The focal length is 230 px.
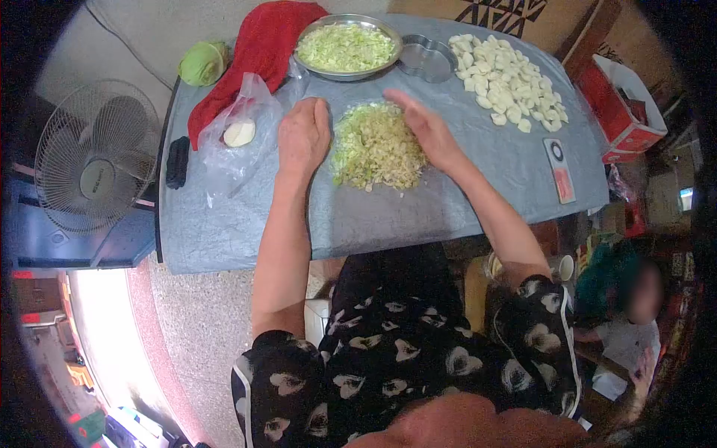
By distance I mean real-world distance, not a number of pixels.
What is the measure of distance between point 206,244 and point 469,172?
1.499 ft

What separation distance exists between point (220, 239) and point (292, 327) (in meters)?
0.201

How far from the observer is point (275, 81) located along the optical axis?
355 mm

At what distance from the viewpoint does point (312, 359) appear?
26.1 cm

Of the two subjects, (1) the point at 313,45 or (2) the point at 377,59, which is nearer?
(1) the point at 313,45

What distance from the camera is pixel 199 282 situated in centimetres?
104.5

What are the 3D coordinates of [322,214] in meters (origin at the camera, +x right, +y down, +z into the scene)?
(-0.057, -0.013, 0.365)

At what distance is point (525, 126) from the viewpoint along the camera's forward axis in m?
0.382

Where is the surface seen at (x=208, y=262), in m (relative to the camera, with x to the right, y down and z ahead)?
(-0.279, 0.074, 0.354)

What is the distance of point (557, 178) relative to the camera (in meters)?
0.371

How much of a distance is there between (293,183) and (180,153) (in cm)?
29.5

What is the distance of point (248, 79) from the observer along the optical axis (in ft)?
0.768

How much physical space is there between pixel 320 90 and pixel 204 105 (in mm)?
232

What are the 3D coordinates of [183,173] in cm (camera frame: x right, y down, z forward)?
(-35.1, -9.8, 35.2)

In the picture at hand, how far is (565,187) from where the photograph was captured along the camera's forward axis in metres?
0.371

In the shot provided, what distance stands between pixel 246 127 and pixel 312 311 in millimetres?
532

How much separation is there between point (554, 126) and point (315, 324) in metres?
0.872

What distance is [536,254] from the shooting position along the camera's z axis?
0.950 feet

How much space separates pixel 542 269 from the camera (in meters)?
0.286
